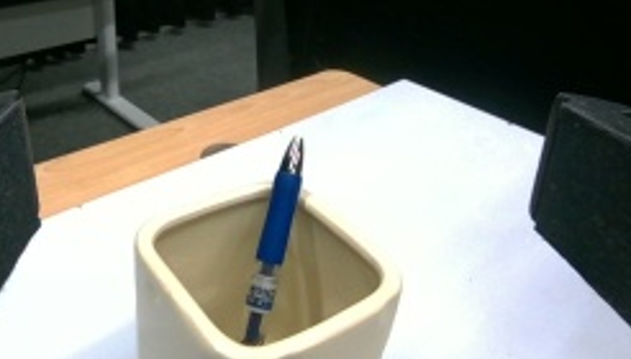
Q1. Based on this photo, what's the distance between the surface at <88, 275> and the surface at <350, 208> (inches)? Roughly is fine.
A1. Approx. 8 inches

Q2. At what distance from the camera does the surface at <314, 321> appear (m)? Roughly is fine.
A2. Approx. 0.26 metres

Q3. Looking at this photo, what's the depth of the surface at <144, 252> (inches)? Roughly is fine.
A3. Approx. 8 inches

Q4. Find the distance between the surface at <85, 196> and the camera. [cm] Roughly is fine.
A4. Approx. 42 centimetres

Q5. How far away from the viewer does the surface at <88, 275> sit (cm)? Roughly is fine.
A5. Approx. 33 centimetres

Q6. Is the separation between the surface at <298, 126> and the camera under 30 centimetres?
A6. No

